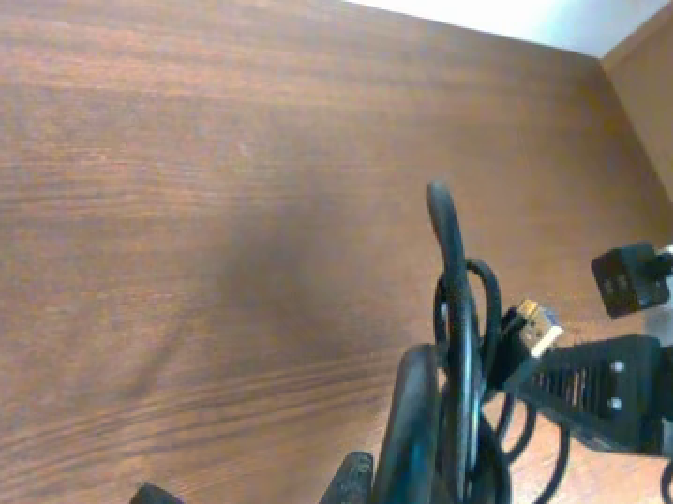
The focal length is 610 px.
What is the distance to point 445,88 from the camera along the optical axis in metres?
0.713

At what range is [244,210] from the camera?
1.616 ft

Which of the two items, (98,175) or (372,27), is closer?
(98,175)

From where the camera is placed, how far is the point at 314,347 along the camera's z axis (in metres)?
0.468

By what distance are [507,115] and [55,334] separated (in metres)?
0.586

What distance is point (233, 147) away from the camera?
516mm

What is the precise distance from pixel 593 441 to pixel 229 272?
276 mm

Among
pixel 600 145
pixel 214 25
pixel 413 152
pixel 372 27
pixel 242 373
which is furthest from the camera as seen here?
pixel 600 145

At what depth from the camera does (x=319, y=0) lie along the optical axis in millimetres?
664

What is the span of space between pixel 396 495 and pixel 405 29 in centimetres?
71.8

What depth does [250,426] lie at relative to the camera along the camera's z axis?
0.416m

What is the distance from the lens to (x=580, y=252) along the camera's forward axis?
2.343ft

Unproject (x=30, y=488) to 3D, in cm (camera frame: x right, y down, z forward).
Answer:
(-16.4, 12.8, 34.1)

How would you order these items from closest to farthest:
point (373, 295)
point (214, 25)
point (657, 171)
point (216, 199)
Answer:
point (216, 199) < point (373, 295) < point (214, 25) < point (657, 171)

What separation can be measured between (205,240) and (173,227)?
0.024m

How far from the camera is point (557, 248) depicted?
0.690 meters

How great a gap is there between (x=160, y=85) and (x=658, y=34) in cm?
80.6

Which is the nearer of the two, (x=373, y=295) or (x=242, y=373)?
(x=242, y=373)

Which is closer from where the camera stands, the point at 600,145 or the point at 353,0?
the point at 353,0

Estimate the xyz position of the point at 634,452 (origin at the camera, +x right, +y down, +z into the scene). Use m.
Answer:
(0.167, 0.112, 0.321)

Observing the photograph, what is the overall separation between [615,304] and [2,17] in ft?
1.547

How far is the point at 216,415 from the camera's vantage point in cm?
40.8

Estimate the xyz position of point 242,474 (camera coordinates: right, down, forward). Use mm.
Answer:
(-60, 145, 399)
